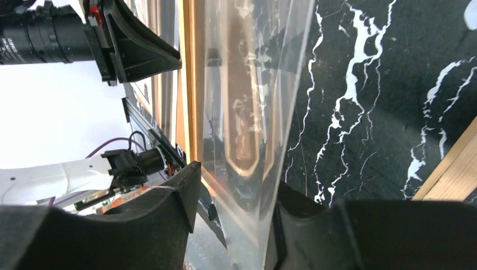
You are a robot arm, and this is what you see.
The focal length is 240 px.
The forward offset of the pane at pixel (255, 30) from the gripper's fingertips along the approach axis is 0.15 metres.
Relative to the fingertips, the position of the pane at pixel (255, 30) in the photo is higher.
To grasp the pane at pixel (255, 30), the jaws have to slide right.
